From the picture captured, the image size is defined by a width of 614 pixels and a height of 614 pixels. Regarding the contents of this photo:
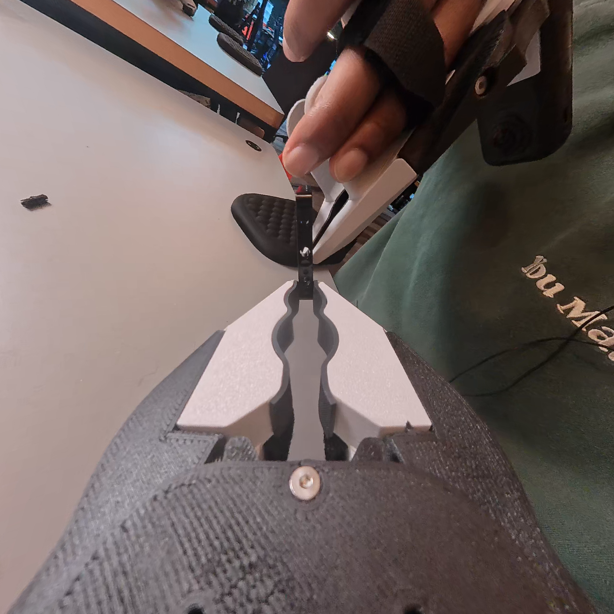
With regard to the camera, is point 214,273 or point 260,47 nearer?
point 214,273

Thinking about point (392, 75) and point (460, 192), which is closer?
point (392, 75)

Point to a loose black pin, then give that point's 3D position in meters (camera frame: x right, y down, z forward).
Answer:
(34, 201), at (-0.198, -0.076, 0.187)

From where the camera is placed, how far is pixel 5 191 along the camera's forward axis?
18.2 cm

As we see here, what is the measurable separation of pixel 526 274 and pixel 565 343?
0.180 feet

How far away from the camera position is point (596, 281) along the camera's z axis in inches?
6.63

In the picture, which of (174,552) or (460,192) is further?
(460,192)

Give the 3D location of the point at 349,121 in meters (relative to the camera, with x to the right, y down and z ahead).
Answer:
(0.017, -0.074, 0.103)

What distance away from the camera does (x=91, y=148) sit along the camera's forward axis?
0.26 m

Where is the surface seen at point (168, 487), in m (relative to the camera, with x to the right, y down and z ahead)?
(-0.027, 0.035, 0.049)

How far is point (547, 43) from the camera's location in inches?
5.18

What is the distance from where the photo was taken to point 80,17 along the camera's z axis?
1.341ft

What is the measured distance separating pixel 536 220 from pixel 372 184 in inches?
6.39

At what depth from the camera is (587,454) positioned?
0.17 m

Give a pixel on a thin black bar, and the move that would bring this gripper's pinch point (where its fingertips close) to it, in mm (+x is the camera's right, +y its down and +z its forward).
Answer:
(304, 232), offset (-1, -23, -25)

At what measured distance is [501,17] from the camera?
99mm

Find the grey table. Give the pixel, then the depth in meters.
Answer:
(116, 232), 0.212 meters

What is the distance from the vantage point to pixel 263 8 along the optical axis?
275.7 cm

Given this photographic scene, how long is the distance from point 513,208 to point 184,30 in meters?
0.79

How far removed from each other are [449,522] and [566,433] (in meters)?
0.20
